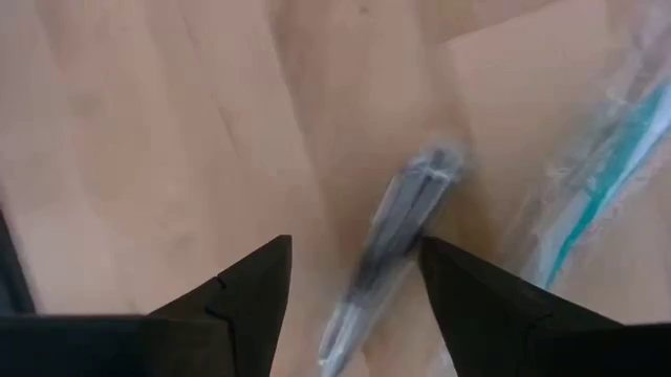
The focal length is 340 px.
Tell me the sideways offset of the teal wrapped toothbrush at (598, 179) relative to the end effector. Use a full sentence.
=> To line the gripper up with the teal wrapped toothbrush at (598, 179), it needs to move 63 millimeters to the right.
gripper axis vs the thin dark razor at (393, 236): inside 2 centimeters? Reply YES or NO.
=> YES
